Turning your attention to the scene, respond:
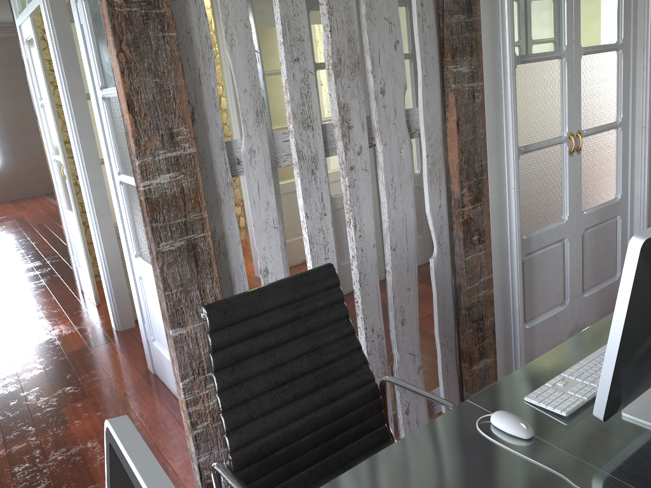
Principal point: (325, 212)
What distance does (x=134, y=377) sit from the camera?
325 centimetres

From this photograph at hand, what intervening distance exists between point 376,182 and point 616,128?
163 centimetres

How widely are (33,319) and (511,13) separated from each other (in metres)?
3.97

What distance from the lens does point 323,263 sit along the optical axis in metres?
2.04

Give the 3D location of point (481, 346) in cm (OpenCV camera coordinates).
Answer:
(71, 61, 256)

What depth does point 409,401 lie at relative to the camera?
240cm

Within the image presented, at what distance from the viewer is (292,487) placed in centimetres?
154

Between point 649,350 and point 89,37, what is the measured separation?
105 inches

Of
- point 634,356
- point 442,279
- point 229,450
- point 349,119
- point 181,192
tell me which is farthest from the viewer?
point 442,279

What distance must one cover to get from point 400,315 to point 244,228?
3.68 m

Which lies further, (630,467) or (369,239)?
(369,239)

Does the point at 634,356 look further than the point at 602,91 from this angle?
No

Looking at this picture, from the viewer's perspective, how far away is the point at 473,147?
235 cm

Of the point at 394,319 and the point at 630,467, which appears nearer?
the point at 630,467

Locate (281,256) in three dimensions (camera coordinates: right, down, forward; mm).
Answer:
(-150, 151, 1938)

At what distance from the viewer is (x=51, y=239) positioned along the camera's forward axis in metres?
6.83

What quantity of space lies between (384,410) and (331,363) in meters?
0.27

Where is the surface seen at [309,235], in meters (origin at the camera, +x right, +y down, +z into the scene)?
(-0.06, 0.08, 1.99)

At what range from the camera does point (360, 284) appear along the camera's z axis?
2.16m

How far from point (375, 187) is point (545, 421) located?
2.89m

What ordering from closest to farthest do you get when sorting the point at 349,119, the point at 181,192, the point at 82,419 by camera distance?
the point at 181,192 < the point at 349,119 < the point at 82,419

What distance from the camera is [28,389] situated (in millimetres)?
3251

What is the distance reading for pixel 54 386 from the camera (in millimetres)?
3250
